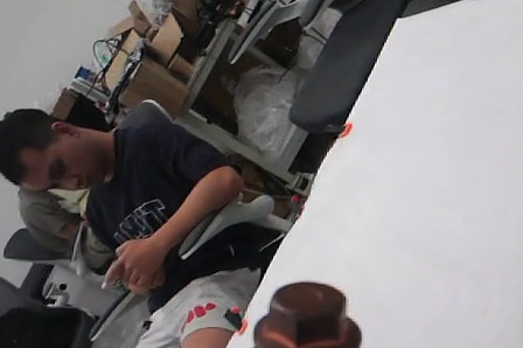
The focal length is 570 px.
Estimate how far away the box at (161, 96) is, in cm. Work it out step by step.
Actual size ≈ 21.0 cm
Endpoints: (131, 78), (181, 109)
Size in the image = √((181 − 131)² + (109 − 78)²) = 59 px
Depth = focal length × actual size ÷ size in the image = 570 × 21.0 ÷ 59 = 202.9 cm
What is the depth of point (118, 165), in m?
1.526
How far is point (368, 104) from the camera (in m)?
0.730
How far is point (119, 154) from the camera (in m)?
1.525
